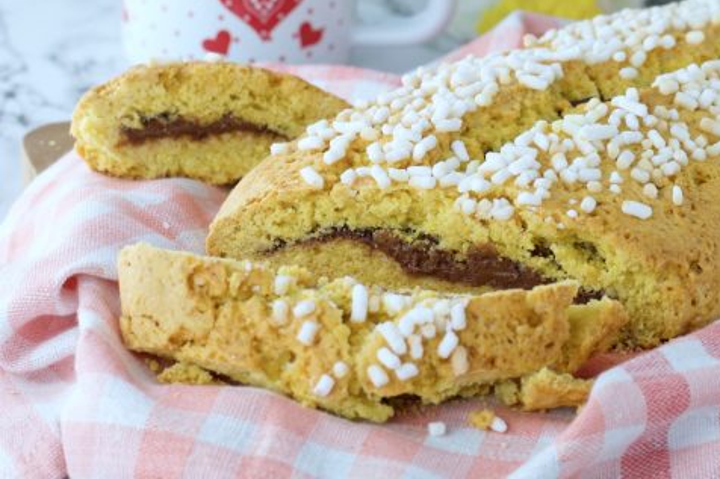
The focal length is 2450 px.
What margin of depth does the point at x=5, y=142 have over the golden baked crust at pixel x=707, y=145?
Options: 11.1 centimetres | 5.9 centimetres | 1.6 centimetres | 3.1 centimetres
11.1 centimetres
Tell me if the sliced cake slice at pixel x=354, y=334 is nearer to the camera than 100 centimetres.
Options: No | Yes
Yes
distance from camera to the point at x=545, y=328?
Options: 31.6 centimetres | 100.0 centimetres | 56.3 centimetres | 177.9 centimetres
56.3 centimetres
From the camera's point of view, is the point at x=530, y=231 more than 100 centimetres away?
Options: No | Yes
No
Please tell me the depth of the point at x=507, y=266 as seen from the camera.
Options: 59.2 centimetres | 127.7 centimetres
59.2 centimetres
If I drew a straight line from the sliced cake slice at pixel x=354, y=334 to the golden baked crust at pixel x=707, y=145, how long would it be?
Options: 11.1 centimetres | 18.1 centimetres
11.1 centimetres
